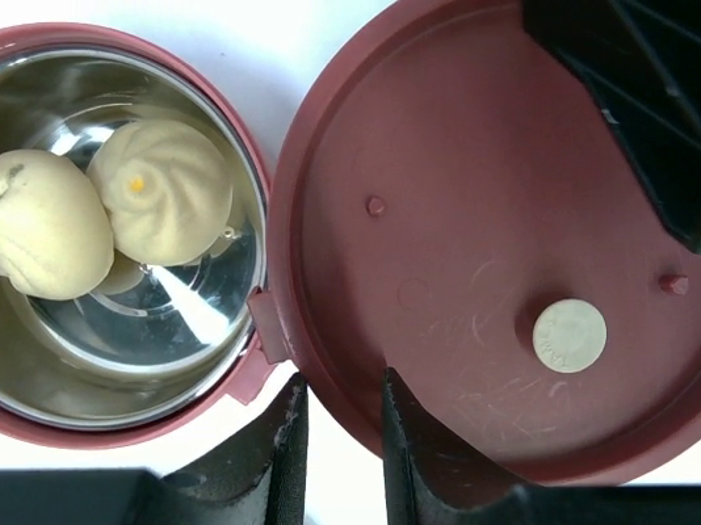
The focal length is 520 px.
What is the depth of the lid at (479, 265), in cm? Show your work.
Actual span ~ 14.3 cm
Edge pixels: (307, 98), (675, 454)
Span in the image = sqrt((675 - 307)**2 + (454 - 98)**2) = 512 px
Depth = focal length * actual span / span in the image = 520 * 14.3 / 512 = 14.5 cm
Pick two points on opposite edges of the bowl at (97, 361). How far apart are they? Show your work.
Actual span ~ 13.7 cm
Edge pixels: (94, 28), (94, 432)
Span in the image = 432 - 28 = 404 px
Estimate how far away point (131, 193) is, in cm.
19.1
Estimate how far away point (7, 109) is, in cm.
18.6
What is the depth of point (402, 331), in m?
0.153
